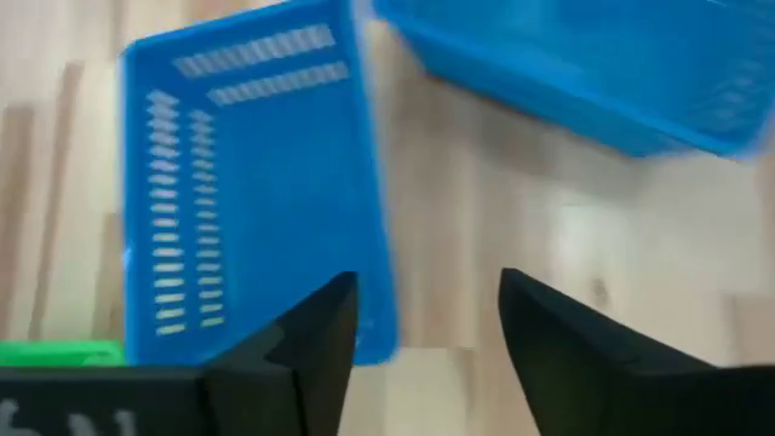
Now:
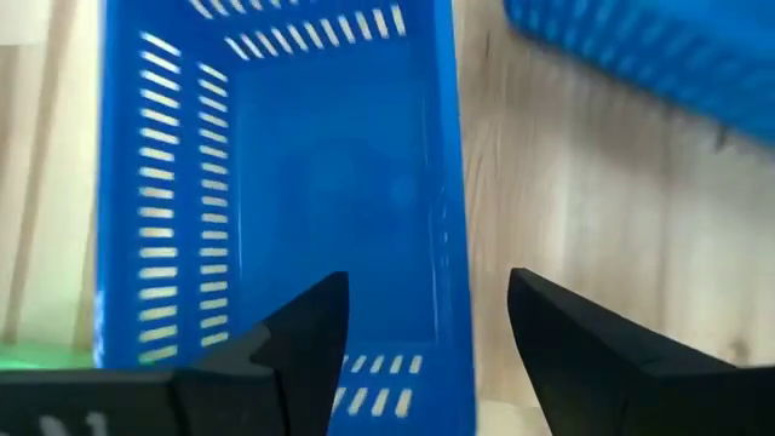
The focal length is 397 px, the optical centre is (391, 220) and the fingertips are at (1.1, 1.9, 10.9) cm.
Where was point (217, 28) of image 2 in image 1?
[204, 83]
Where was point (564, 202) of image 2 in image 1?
[470, 197]
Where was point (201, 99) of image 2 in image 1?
[194, 137]
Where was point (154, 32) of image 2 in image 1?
[158, 89]
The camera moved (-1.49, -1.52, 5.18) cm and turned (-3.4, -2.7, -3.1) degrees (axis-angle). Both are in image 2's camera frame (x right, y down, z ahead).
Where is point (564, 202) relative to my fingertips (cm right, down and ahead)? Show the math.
In image 1: (470, 197)
Lens distortion: small
Without the rotation = (470, 197) rotated by (3.4, 2.7, 3.1) degrees = (492, 178)
Parallax in x = 492 − 564 = -72 px
Pixels from centre = 492 − 391 = 101 px
Depth = (focal length × move right − pixels from centre × move ahead) / parallax = (397 × (-1.49) − 101 × 5.18) / (-72) = (-591.53 − 523.18) / (-72) = -1114.71 / (-72) = 15.5 cm
Right of the camera = (x − centre x) × depth / focal length = (564 − 391) × 15.5 / 397 = 6.8 cm
Down from the camera = (y − centre y) × depth / focal length = (202 − 220) × 15.5 / 397 = -0.7 cm
From the fingertips = (right, down, depth) − fingertips = (6.8, -0.7, 15.5) − (1.1, 1.9, 10.9) = (5.7, -2.6, 4.6) cm
Between the fingers? no
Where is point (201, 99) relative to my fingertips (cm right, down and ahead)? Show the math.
In image 1: (194, 137)
Lens distortion: small
Without the rotation = (194, 137) rotated by (3.4, 2.7, 3.1) degrees = (219, 104)
Parallax in x = 219 − 201 = 18 px
Pixels from centre = 219 − 391 = -172 px
Depth = (focal length × move right − pixels from centre × move ahead) / parallax = (397 × (-1.49) − (-172) × 5.18) / 18 = (-591.53 − (-890.96)) / 18 = 299.43 / 18 = 16.6 cm
Right of the camera = (x − centre x) × depth / focal length = (201 − 391) × 16.6 / 397 = -7.9 cm
Down from the camera = (y − centre y) × depth / focal length = (99 − 220) × 16.6 / 397 = -5.1 cm
From the fingertips = (right, down, depth) − fingertips = (-7.9, -5.1, 16.6) − (1.1, 1.9, 10.9) = (-9.0, -7.0, 5.7) cm
Between the fingers? no
